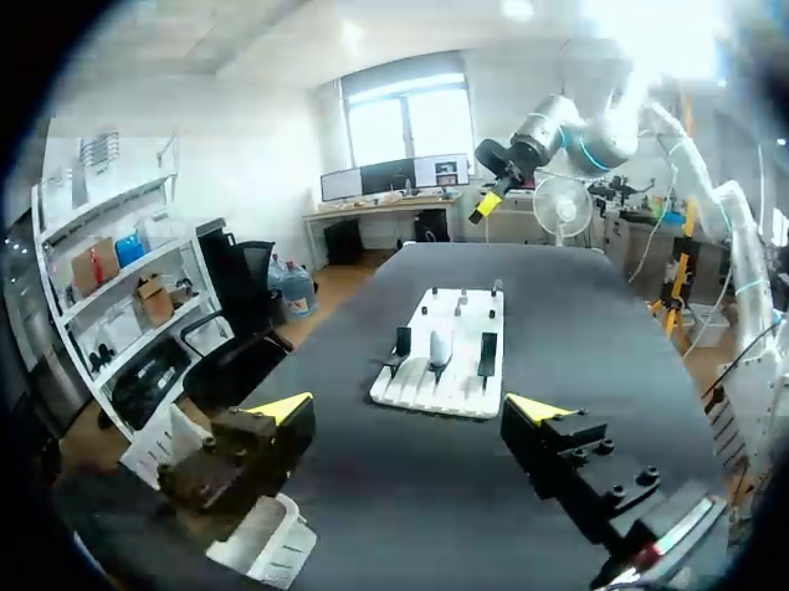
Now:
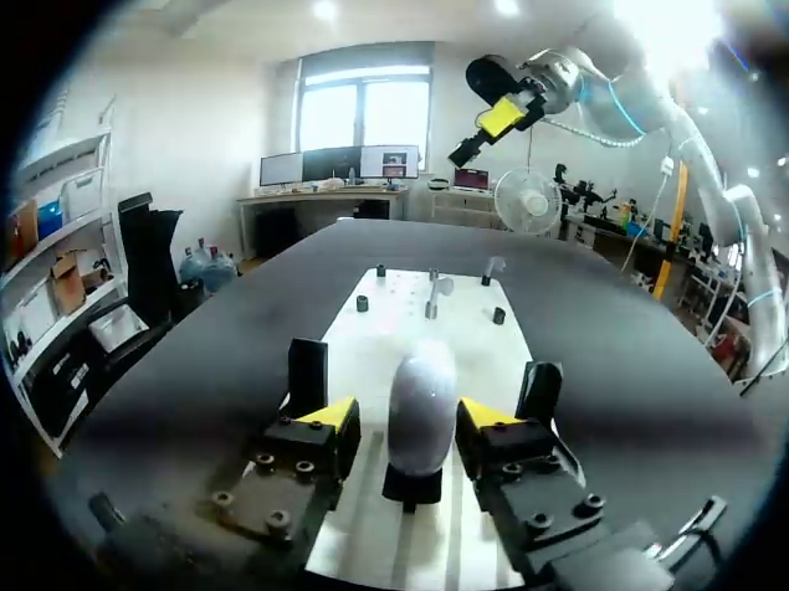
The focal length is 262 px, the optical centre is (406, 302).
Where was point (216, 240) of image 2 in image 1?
[289, 253]
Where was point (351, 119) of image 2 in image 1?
[399, 132]
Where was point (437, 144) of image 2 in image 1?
hidden
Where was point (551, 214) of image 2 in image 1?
[581, 218]
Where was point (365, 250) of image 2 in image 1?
[425, 272]
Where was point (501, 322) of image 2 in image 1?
[493, 317]
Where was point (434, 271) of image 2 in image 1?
[464, 290]
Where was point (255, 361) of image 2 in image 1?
[373, 340]
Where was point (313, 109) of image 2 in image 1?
[361, 125]
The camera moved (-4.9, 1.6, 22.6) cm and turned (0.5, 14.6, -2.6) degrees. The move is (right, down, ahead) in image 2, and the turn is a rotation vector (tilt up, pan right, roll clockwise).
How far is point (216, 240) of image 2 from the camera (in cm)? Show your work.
In image 1: (289, 253)
Lens distortion: too large to triangulate
Depth ≈ 206.3 cm
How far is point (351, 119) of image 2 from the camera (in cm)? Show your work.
In image 1: (399, 132)
Lens distortion: too large to triangulate
Depth ≈ 243.6 cm
